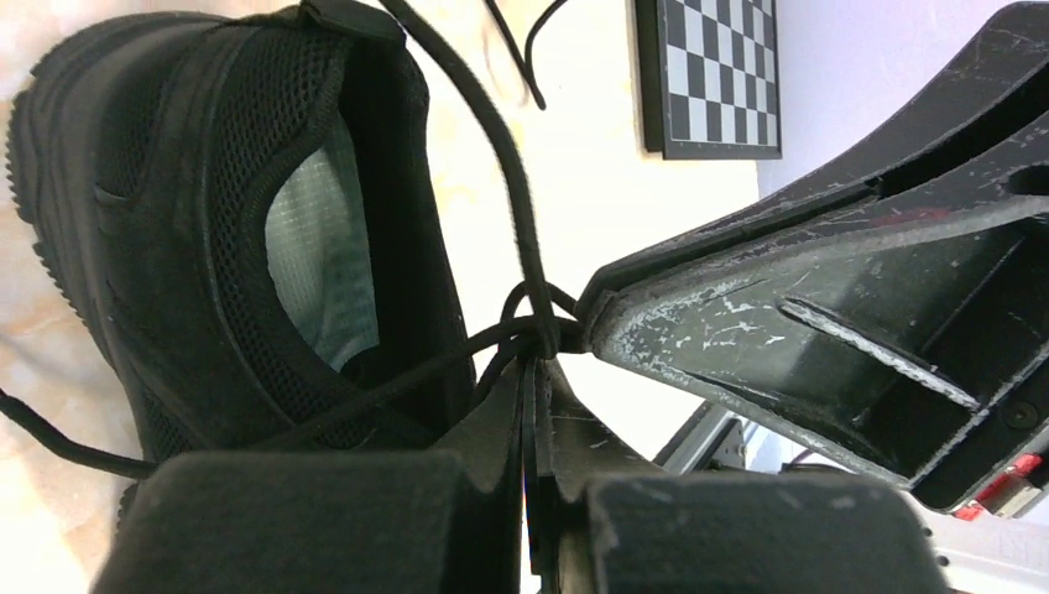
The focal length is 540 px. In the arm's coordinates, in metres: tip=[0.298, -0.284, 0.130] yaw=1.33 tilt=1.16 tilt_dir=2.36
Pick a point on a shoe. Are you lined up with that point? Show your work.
Shoe: pixel (217, 139)
Spot straight below the gripper: (533, 366)
Error right in the picture ≈ -0.075 m
Error up in the picture ≈ 0.050 m
Picture right, in the arm's axes = (cos(yaw), sin(yaw)) = (cos(1.33), sin(1.33)) = (0.238, 0.971)
Picture up, in the arm's axes = (-sin(yaw), cos(yaw)) = (-0.971, 0.238)
Move = error right × picture right + error up × picture up = -0.075 × (0.238, 0.971) + 0.050 × (-0.971, 0.238) = (-0.066, -0.061) m
New position = tip + move = (0.298, -0.284) + (-0.066, -0.061) = (0.232, -0.345) m
Distance to move = √((-0.066)² + (-0.061)²) = 0.090 m
Lined up (within 0.02 m)? 0.090 ≥ 0.02, so no
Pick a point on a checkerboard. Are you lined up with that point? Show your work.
Checkerboard: pixel (719, 95)
Spot straight below the gripper: (533, 366)
Error right in the picture ≈ 0.364 m
Error up in the picture ≈ 0.219 m
Picture right, in the arm's axes = (cos(yaw), sin(yaw)) = (cos(1.33), sin(1.33)) = (0.238, 0.971)
Picture up, in the arm's axes = (-sin(yaw), cos(yaw)) = (-0.971, 0.238)
Move = error right × picture right + error up × picture up = 0.364 × (0.238, 0.971) + 0.219 × (-0.971, 0.238) = (-0.126, 0.406) m
New position = tip + move = (0.298, -0.284) + (-0.126, 0.406) = (0.172, 0.122) m
Distance to move = √((-0.126)² + 0.406²) = 0.425 m
Lined up (within 0.02 m)? 0.425 ≥ 0.02, so no
